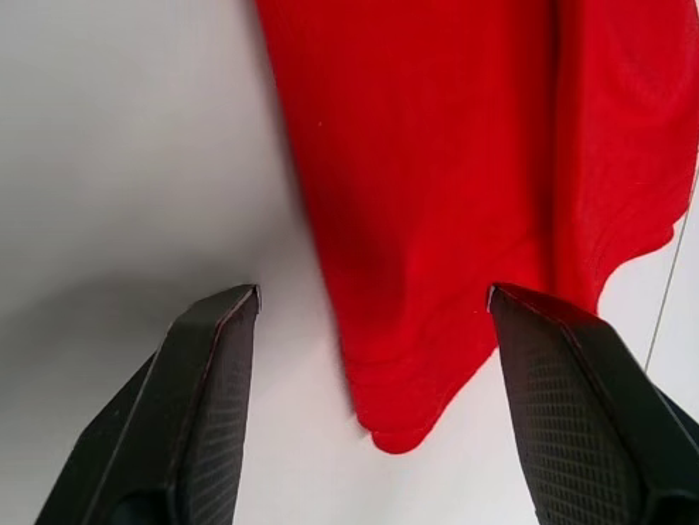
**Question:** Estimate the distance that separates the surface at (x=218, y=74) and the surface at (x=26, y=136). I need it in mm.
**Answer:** 30

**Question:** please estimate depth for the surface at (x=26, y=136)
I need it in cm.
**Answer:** 7.1

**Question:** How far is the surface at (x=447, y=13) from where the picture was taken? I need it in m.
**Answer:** 0.103

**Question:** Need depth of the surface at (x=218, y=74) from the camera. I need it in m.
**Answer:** 0.086

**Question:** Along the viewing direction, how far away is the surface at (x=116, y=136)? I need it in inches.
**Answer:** 3.1

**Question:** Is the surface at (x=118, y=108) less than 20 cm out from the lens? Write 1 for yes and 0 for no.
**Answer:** 1

